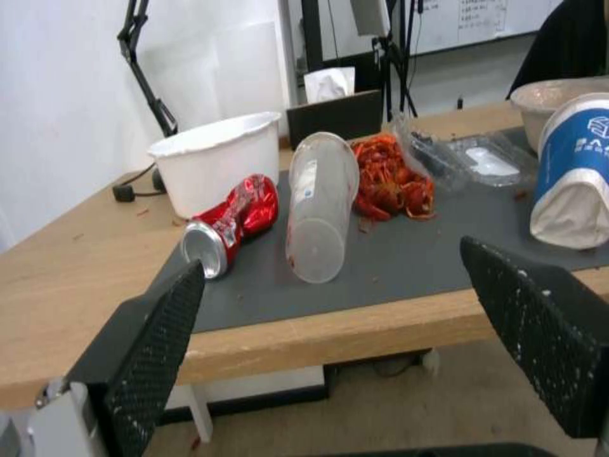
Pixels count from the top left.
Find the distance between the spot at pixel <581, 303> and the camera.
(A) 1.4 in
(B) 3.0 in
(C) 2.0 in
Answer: B
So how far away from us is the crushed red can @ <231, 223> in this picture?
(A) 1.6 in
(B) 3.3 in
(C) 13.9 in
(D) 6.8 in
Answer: C
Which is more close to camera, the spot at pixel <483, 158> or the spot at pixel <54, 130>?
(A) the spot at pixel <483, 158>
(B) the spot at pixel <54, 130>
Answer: A
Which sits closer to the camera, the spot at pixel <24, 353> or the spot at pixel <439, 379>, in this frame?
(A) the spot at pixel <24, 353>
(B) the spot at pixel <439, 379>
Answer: A
